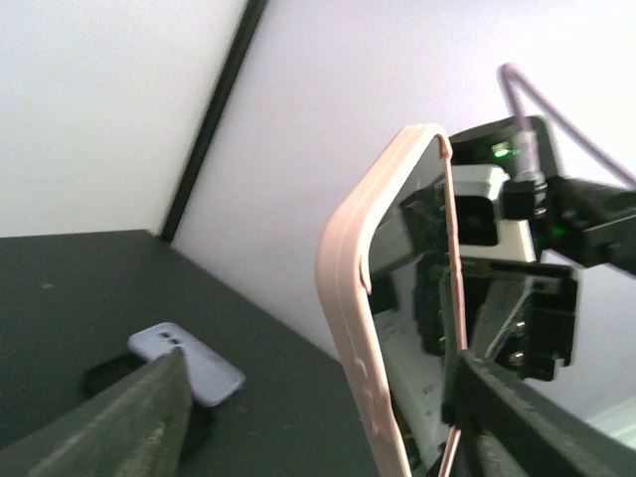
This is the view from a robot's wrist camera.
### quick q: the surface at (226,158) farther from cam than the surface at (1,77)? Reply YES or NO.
YES

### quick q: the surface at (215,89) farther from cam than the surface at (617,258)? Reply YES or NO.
YES

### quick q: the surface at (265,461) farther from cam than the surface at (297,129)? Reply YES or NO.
NO

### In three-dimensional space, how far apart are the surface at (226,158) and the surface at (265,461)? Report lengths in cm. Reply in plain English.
The Euclidean distance from the surface at (226,158) to the surface at (265,461) measures 60.8 cm.

